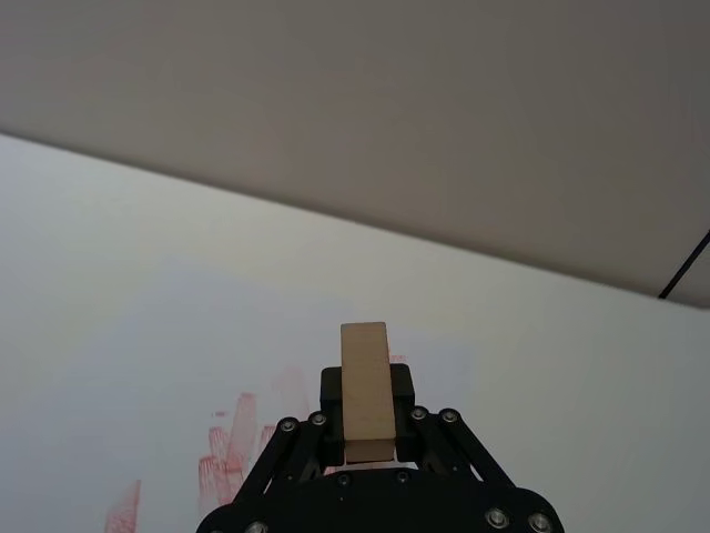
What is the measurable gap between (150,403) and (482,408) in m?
0.187

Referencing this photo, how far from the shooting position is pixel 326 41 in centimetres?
28.2

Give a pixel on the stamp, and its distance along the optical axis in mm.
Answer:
[367, 392], 157 mm

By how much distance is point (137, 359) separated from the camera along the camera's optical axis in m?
0.259

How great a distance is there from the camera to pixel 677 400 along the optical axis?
0.263 meters

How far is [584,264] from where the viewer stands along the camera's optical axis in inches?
13.04

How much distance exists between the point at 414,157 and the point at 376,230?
0.067 meters

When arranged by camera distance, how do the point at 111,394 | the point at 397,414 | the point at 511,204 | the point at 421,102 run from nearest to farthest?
the point at 397,414, the point at 111,394, the point at 421,102, the point at 511,204

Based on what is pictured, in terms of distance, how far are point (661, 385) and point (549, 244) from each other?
0.384 feet

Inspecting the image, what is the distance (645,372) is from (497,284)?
0.349 ft

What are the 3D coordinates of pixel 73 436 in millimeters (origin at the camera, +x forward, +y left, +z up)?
(224, 144, -88)

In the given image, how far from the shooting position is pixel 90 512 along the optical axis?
7.88 inches

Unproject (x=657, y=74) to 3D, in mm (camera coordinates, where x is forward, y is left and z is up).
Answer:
(239, -169, 106)

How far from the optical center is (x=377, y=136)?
0.315m

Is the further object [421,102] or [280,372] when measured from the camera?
[421,102]

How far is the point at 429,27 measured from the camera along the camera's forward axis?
0.848ft

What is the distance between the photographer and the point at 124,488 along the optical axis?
8.21 inches

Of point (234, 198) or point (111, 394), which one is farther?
point (234, 198)
